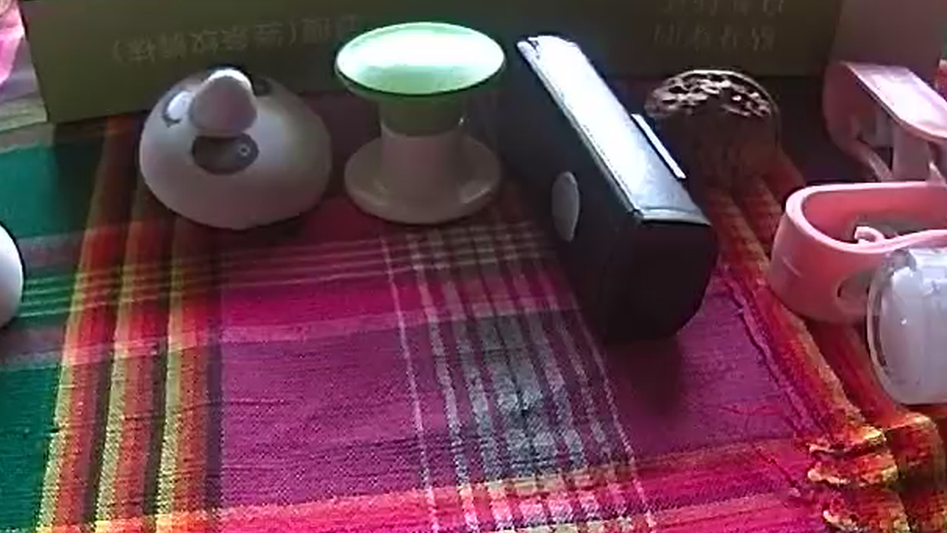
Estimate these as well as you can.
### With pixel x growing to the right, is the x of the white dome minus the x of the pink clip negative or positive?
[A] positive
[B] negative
B

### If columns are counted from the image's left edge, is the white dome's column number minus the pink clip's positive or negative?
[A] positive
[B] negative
B

